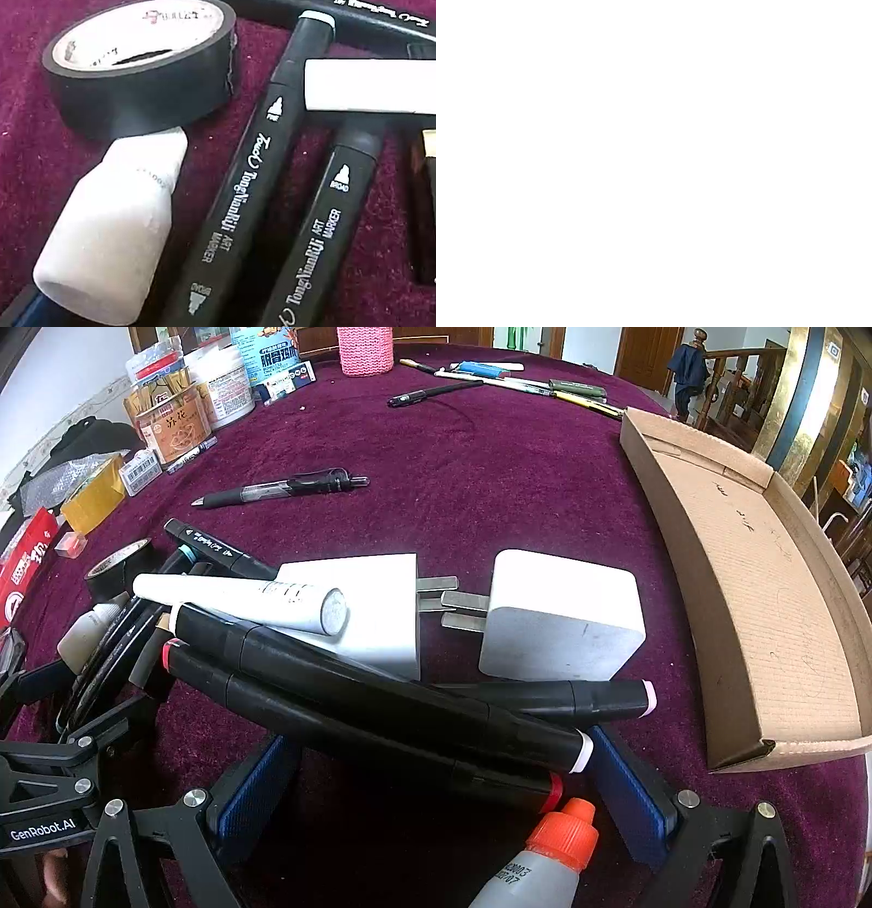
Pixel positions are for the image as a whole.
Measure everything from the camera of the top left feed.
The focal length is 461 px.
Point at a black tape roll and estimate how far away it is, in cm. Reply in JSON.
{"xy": [143, 74], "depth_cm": 10.7}
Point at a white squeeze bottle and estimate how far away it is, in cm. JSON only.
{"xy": [109, 234], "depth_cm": 9.6}
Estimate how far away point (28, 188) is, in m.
0.127
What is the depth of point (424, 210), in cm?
11.2
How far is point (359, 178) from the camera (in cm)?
11.3
